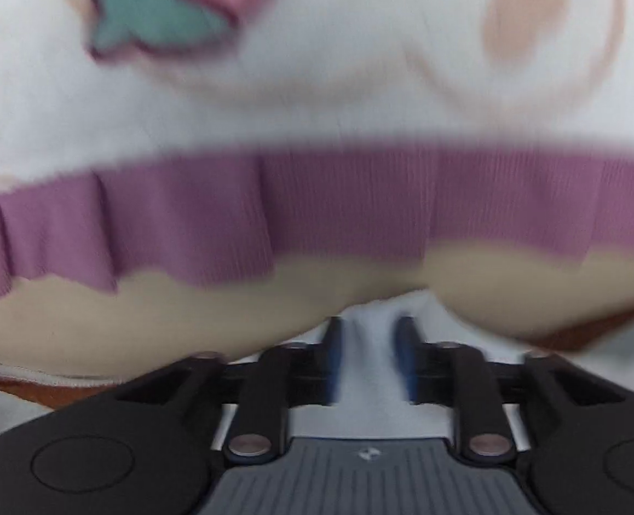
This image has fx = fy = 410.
**Question:** Range to the surface at x=311, y=58 (cm)?
**Answer:** 12.3 cm

**Question:** Work out how far the surface at x=137, y=410 is from the camera's viewpoint. Report lengths in cm.
**Answer:** 7.2 cm

**Question:** I'm wondering how far the surface at x=69, y=50 is from the surface at x=591, y=9. Report lengths in cm.
**Answer:** 18.9 cm

**Question:** distance from camera to the surface at x=69, y=50 (cm)?
**Answer:** 11.3 cm

